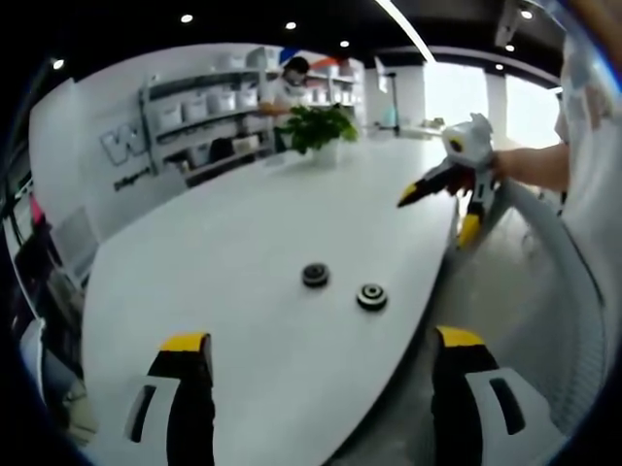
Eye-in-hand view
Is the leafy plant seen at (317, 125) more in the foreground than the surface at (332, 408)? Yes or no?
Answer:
no
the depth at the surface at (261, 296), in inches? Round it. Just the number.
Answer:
12
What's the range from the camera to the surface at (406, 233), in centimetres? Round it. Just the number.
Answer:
40
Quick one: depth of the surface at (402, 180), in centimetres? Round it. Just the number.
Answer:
67
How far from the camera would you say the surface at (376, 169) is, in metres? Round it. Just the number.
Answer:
0.80
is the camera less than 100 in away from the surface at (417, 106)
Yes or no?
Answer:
no
